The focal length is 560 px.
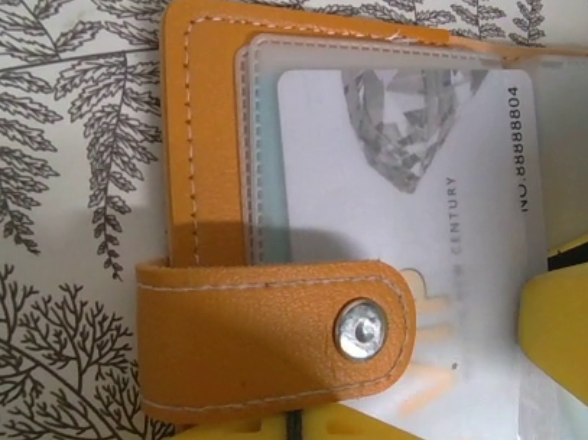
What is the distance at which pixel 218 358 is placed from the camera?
7.7cm

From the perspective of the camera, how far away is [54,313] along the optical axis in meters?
0.08

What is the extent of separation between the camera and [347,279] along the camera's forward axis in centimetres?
8.4

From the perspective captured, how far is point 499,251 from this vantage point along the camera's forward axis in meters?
0.11

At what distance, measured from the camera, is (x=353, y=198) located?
0.10 meters

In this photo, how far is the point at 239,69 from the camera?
9.2 centimetres

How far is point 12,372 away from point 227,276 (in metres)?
0.04

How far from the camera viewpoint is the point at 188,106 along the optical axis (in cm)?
8.8

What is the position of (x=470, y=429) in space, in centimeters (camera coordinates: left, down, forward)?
(-3.3, 3.9, 10.6)

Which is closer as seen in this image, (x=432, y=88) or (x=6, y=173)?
(x=6, y=173)

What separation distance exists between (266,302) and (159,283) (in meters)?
0.01

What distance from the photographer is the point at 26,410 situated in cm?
8.2

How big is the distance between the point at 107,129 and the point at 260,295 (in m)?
0.04

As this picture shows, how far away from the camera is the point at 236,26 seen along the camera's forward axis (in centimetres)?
9.2

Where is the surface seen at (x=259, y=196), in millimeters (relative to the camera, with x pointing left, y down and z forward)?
(6, -4, 92)

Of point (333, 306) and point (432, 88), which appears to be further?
point (432, 88)

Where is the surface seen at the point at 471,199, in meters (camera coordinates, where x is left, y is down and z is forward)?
(-0.034, -0.004, 0.108)

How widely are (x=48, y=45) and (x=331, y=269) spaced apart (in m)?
0.06

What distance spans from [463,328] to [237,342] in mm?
48
